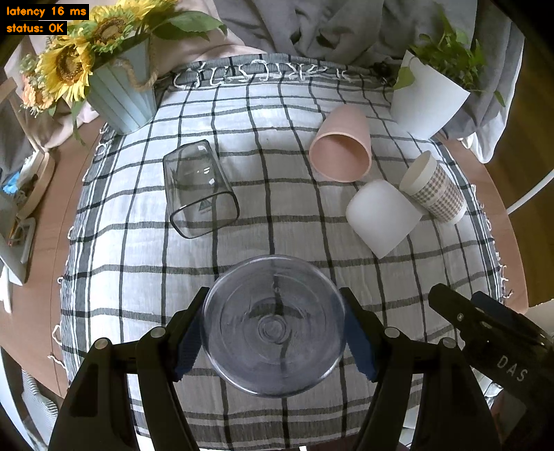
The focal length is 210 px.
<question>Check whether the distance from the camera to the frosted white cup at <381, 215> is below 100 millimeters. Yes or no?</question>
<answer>no</answer>
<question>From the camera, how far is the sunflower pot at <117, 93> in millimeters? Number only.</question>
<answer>203</answer>
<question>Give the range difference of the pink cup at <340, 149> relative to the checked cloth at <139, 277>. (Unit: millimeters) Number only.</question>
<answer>44</answer>
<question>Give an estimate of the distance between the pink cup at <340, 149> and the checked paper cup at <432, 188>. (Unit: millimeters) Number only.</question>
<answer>130</answer>
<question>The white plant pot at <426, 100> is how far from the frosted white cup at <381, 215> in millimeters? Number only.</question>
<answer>270</answer>
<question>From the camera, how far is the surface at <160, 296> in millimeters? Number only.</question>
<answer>197</answer>
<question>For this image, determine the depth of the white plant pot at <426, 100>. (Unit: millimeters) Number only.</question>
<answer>237</answer>
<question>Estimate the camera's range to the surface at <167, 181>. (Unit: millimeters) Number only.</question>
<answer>187</answer>
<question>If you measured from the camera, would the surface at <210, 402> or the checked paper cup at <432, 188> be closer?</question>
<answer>surface at <210, 402></answer>
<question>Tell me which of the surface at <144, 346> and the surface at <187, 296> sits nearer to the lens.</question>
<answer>surface at <144, 346></answer>
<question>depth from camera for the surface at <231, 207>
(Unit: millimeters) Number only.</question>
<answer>238</answer>
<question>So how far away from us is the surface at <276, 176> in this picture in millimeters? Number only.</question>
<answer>258</answer>
